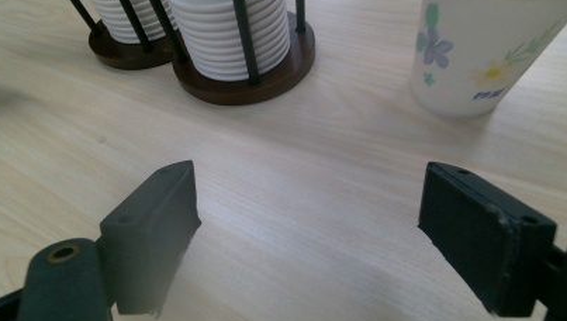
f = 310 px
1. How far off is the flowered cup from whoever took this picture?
6in
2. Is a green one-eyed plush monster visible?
no
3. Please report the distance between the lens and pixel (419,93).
7in
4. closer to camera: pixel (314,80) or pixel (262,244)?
pixel (262,244)
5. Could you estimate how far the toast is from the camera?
no toast in this image
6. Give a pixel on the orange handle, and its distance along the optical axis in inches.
orange handle not visible
